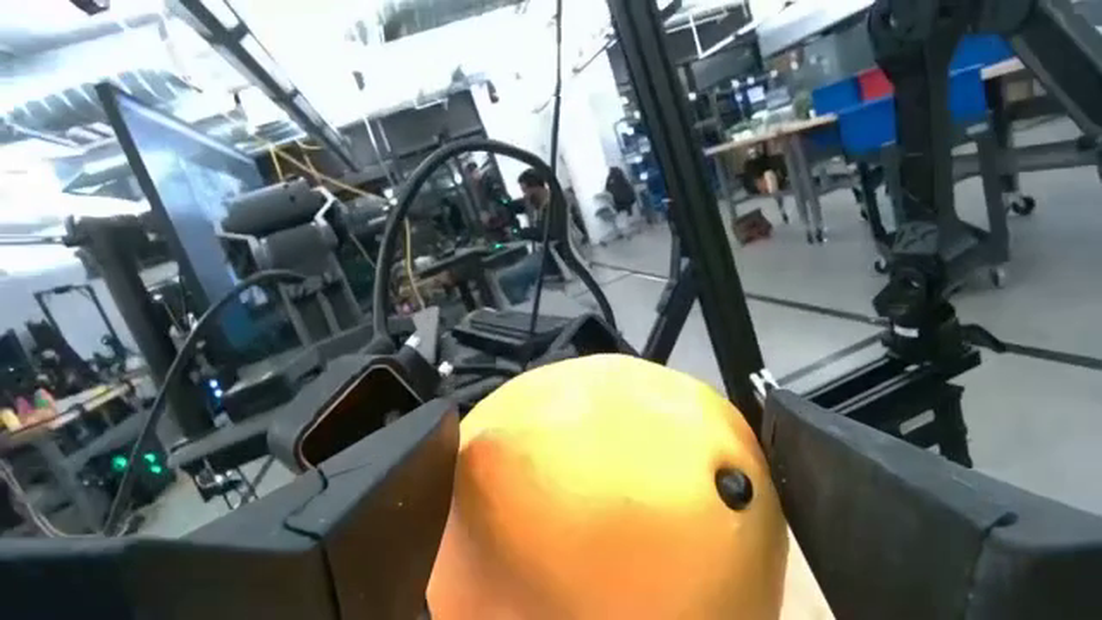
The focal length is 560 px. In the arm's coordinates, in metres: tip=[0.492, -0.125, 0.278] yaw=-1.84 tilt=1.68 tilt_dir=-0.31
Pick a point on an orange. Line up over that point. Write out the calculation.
Orange: at (603, 491)
Going straight down, the gripper lands at: (607, 413)
Offset right in the image ≈ -0.004 m
Offset up in the image ≈ -0.022 m
Image right, in the arm's axes = (cos(yaw), sin(yaw)) = (cos(-1.84), sin(-1.84)) = (-0.266, -0.964)
Image up, in the arm's axes = (-sin(yaw), cos(yaw)) = (0.964, -0.266)
Move = offset right × image right + offset up × image up = -0.004 × (-0.266, -0.964) + (-0.022) × (0.964, -0.266) = (-0.020, 0.010) m
Target = tip + move = (0.492, -0.125) + (-0.020, 0.010) = (0.472, -0.115) m
Distance to move = √((-0.020)² + 0.010²) = 0.022 m
Lined up to begin with (within 0.02 m)? 0.022 ≥ 0.02, so no
